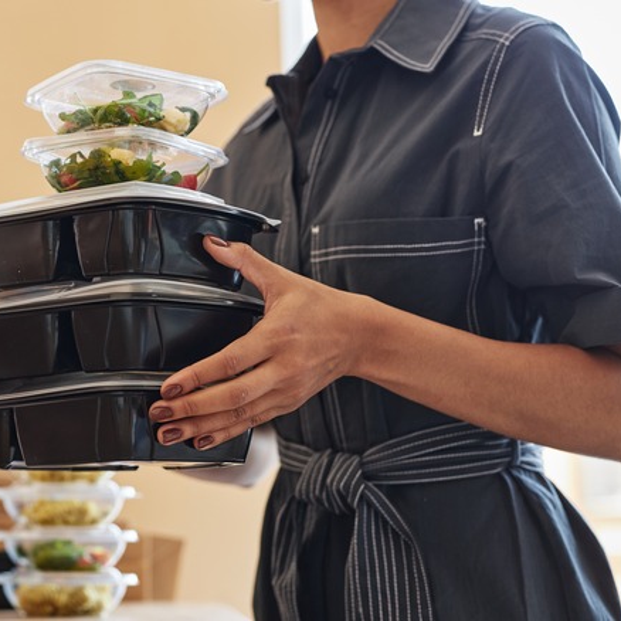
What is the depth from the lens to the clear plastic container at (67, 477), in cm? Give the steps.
Opposite edges: (20, 476), (112, 476)
Physical span across the view: about 14.5 cm
Span in the image = 112 - 20 = 92 px
Focal length: about 1210 px
Distance from the camera = focal length * physical span / span in the image = 1210 * 14.5 / 92 = 190.7 cm
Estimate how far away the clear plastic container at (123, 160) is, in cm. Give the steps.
Opposite edges: (26, 158), (226, 156)
Physical span across the view: about 16.8 cm
Span in the image = sqrt((226 - 26)^2 + (158 - 156)^2) = 200 px
Distance from the camera = focal length * physical span / span in the image = 1210 * 16.8 / 200 = 101.6 cm
